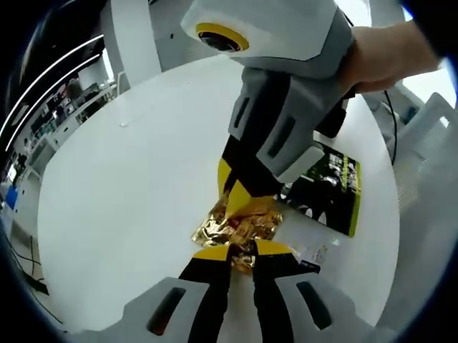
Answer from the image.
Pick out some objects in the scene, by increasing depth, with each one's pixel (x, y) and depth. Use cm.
1. black green snack bag: [328, 193]; 14.2 cm
2. gray chair: [120, 76]; 100.9 cm

